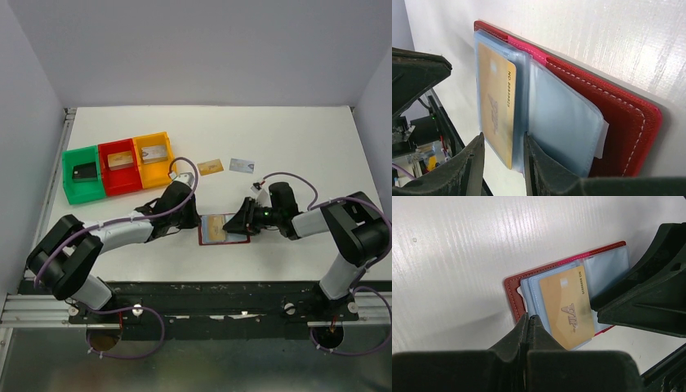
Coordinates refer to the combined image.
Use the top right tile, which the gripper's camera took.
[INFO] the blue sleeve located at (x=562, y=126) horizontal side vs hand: right
